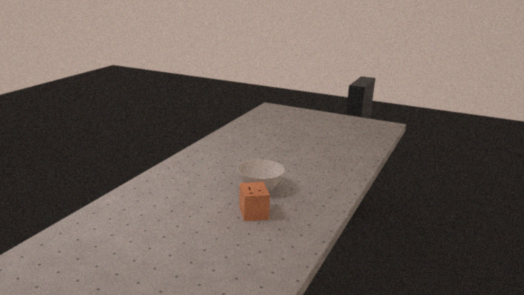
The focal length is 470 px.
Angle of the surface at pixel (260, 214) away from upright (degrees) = 0 deg
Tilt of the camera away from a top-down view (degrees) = 69 deg
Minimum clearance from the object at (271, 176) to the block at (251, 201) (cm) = 3.1cm
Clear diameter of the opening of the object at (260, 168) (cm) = 12.4cm
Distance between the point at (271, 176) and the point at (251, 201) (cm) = 21.6cm
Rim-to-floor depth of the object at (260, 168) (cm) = 5.4cm
